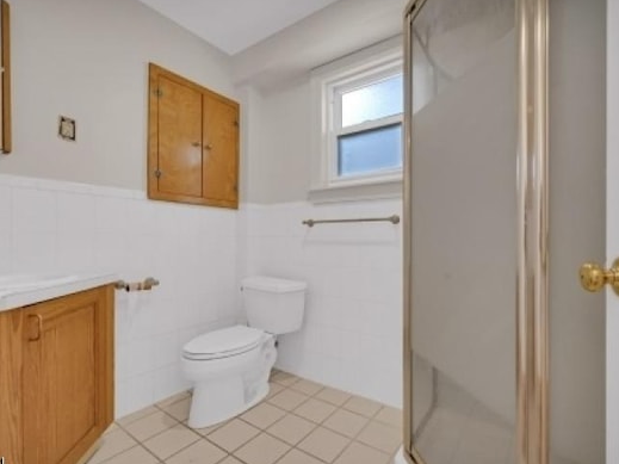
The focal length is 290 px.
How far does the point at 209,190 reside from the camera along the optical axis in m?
2.04

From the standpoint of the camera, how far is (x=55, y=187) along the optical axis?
142 centimetres

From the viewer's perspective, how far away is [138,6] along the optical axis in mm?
1724

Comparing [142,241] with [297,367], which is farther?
[297,367]

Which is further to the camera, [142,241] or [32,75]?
[142,241]

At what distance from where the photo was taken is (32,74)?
53.9 inches

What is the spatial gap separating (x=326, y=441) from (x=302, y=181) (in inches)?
59.3

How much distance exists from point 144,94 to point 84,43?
319 millimetres

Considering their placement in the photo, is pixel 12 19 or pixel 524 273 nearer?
pixel 524 273

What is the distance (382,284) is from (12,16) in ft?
6.91

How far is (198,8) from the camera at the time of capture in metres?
1.77

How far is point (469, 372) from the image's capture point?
722 millimetres

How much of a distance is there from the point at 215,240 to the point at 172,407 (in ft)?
3.33

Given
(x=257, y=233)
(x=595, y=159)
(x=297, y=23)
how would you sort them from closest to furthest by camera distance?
(x=595, y=159)
(x=297, y=23)
(x=257, y=233)

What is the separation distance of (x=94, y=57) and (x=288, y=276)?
162cm

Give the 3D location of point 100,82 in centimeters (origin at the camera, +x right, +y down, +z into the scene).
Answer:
(-108, -77, 158)

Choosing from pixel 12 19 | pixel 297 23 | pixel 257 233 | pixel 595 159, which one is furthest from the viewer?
pixel 257 233

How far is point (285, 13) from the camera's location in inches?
70.7

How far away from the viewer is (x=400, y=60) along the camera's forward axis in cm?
167

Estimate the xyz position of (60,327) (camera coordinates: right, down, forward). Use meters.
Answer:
(-0.86, 0.33, 1.07)

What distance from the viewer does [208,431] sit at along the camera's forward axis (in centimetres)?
147

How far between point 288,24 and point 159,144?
1.11 metres

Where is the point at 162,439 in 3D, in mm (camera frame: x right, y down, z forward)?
(-682, 973, 1415)
